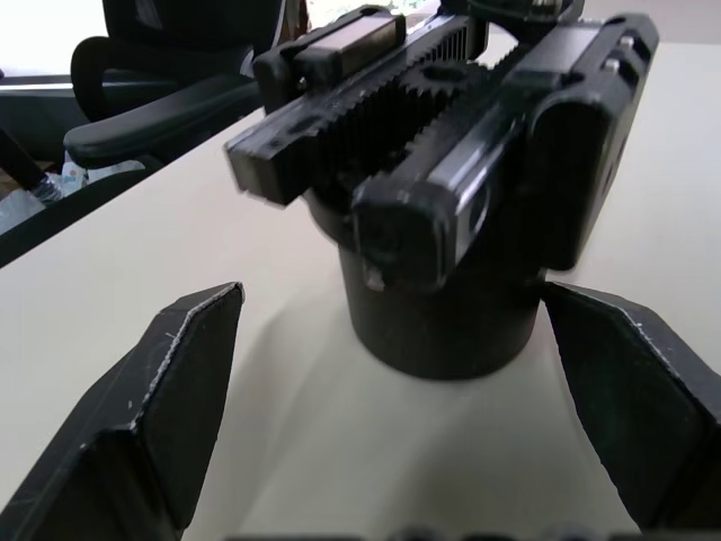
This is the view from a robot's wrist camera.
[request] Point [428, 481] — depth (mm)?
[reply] 87
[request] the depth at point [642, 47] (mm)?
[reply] 71
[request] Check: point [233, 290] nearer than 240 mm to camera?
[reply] Yes
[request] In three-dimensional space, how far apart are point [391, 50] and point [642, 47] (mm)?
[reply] 41
